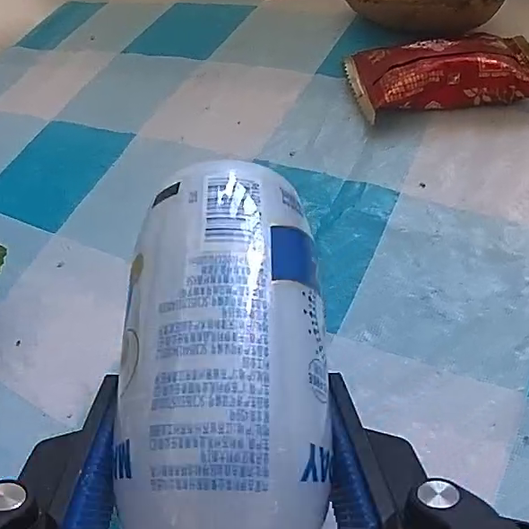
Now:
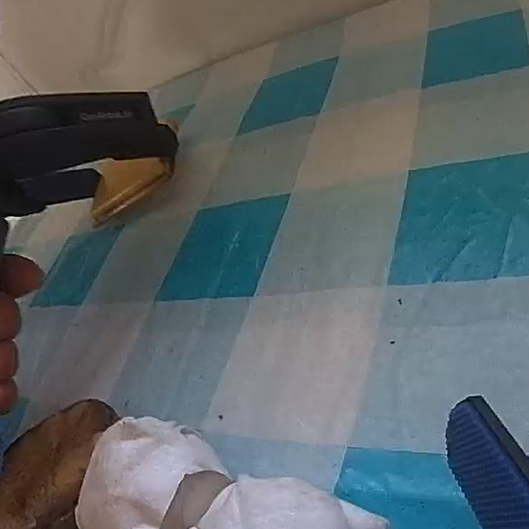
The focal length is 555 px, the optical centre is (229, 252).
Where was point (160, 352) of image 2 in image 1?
[331, 119]
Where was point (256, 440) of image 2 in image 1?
[467, 215]
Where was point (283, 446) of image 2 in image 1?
[497, 225]
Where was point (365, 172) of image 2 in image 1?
out of view
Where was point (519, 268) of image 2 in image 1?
out of view
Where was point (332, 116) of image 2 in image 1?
out of view
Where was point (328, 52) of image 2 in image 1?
out of view
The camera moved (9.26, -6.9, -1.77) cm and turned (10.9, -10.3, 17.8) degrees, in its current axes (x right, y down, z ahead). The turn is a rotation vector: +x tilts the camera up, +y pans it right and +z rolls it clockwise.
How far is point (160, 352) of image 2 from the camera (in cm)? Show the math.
In image 1: (331, 119)
Lens distortion: small
Without the rotation = (331, 119) rotated by (-10.9, 10.3, -17.8) degrees = (401, 182)
Disparity in x = 401 - 160 = 241 px
Pixels from centre = 401 - 229 = 172 px
Depth = (focal length · move right - pixels from centre · move ahead) / disparity = (555 · 9.26 - 172 · (-1.77)) / 241 = (5139.3 - (-304.44)) / 241 = 5443.74 / 241 = 22.6 cm
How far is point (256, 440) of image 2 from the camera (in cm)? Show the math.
In image 1: (467, 215)
Lens distortion: too large to triangulate
Estimated depth ≈ 16.9 cm
